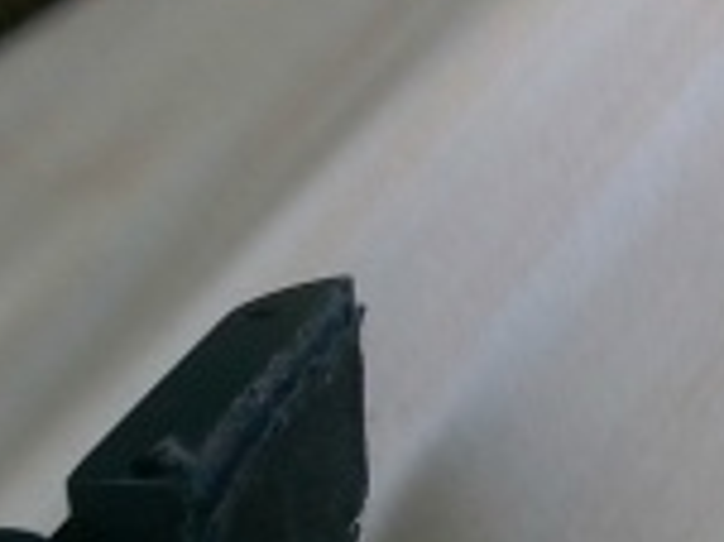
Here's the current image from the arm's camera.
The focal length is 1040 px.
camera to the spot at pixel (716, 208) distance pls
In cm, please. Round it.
12 cm
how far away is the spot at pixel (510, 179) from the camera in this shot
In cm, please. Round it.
13 cm
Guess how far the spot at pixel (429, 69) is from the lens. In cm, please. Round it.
14 cm
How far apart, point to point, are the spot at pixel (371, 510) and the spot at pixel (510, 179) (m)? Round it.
0.04 m
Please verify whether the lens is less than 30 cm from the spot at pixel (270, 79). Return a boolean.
true
